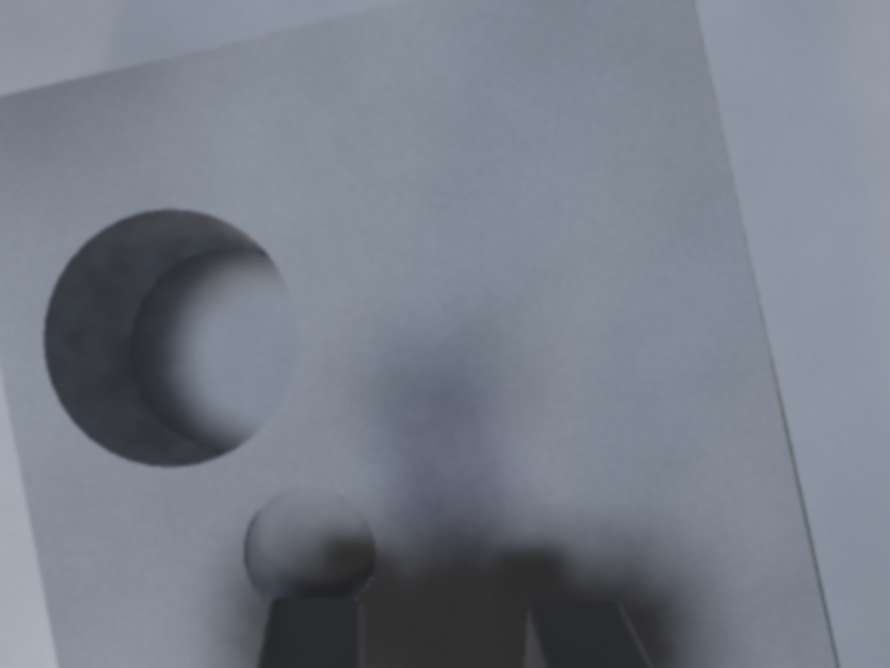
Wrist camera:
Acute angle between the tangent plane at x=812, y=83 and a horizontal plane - 0°
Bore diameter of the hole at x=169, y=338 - 3.8 centimetres
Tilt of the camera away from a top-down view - 3°
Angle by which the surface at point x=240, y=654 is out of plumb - 90°
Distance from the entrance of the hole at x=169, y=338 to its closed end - 4.2 centimetres
